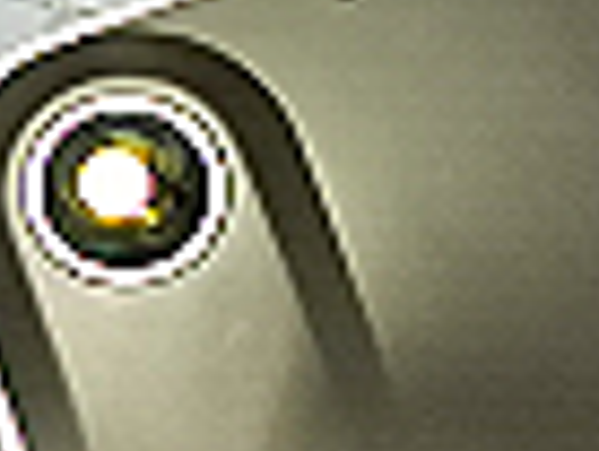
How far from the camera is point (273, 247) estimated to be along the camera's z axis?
0.771 ft

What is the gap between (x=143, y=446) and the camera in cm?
22.4

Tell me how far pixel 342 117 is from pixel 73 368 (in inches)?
4.19

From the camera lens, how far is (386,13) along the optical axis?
0.252 meters

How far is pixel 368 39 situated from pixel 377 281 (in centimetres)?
7.8

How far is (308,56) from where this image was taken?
0.249 metres

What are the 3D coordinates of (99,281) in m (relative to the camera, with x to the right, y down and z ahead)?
(-0.054, 0.016, 0.229)

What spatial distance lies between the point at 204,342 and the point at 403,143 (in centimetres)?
8.5

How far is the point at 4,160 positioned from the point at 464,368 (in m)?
0.145

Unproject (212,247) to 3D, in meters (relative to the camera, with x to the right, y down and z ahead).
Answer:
(-0.024, 0.006, 0.233)

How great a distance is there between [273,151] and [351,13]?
0.053 m

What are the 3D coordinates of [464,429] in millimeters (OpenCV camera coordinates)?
(49, 61, 227)

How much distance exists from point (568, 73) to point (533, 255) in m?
0.063

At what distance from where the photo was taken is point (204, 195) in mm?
232

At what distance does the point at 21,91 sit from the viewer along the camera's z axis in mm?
243

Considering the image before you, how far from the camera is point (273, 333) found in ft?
0.756

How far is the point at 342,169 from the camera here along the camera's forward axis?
0.243m

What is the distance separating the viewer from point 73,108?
0.779ft
